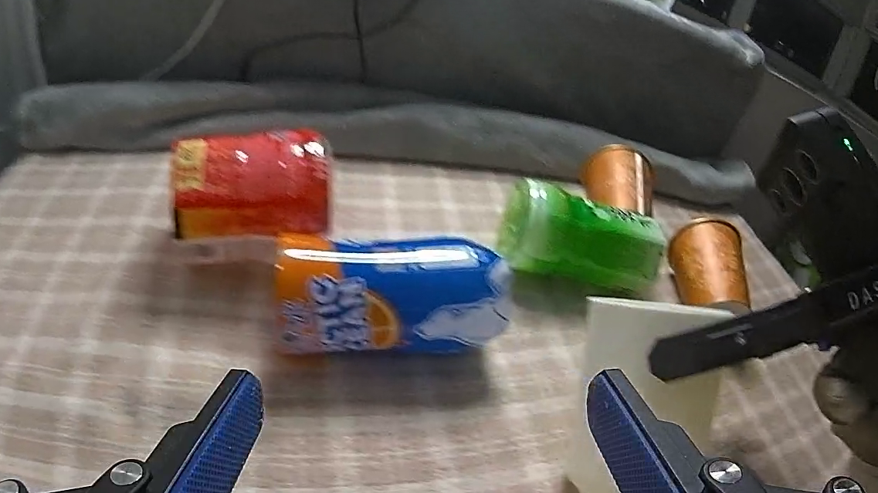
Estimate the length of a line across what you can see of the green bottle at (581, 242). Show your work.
Physical span ≈ 5.6 cm
Edges: (575, 278), (590, 201)
Span in pixels = √((590 − 575)² + (278 − 201)²) = 78 px
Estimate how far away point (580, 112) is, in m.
0.481
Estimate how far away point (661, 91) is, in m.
0.475
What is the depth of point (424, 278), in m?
0.236
